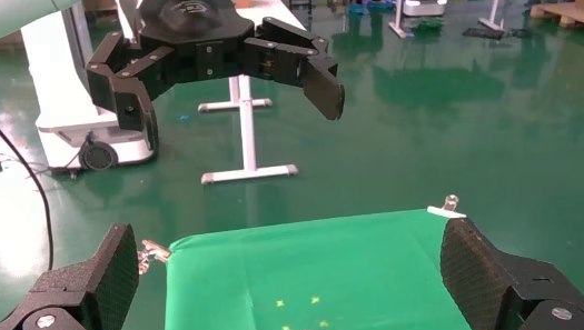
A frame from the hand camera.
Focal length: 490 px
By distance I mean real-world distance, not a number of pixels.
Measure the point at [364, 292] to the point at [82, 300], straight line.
About 74 centimeters.
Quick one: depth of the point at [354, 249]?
It's 90 centimeters away.
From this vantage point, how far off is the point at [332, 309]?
The point at [332, 309] sits about 76 centimeters away.
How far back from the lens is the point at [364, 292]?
About 80 centimeters from the camera.
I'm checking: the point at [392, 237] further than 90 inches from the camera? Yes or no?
No.
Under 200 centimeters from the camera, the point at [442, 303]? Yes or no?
Yes.
